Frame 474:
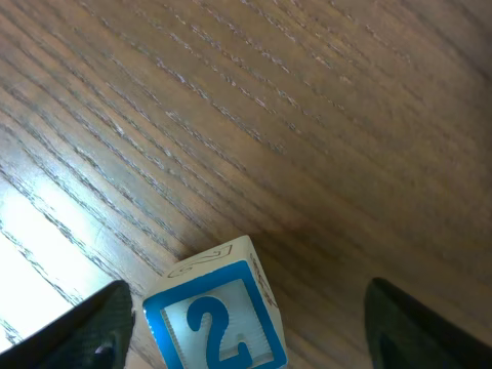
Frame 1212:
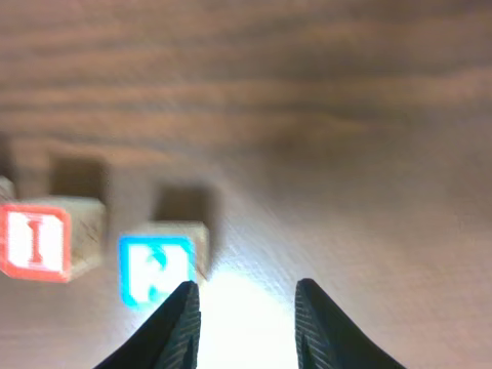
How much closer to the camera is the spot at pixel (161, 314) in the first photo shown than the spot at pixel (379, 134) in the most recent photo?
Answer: 0.068 m
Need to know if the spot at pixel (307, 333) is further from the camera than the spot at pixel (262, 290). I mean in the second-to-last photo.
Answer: Yes
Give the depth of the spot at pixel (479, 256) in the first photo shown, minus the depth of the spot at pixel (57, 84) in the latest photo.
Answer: -0.052 m
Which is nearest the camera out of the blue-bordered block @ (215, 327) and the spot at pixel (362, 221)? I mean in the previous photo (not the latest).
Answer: The blue-bordered block @ (215, 327)
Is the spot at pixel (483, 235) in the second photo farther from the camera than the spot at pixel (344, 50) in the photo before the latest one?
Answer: Yes
